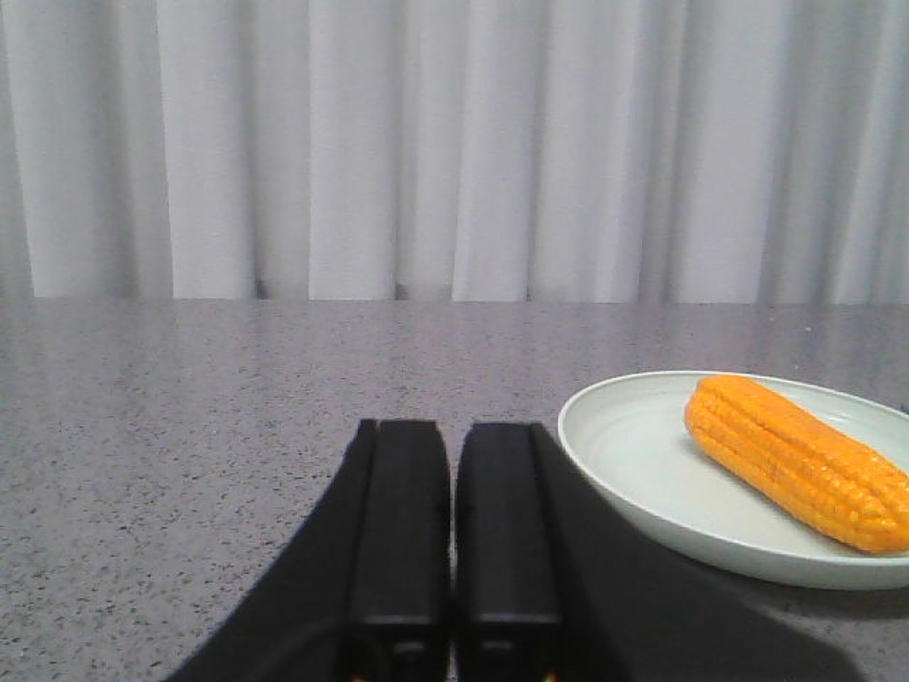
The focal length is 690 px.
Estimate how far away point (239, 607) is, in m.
0.070
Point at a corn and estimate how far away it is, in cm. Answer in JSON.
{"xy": [825, 476], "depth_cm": 30.7}
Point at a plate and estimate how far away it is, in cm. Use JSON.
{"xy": [622, 434], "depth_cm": 40.5}
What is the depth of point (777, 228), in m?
0.738
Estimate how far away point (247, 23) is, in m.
0.672
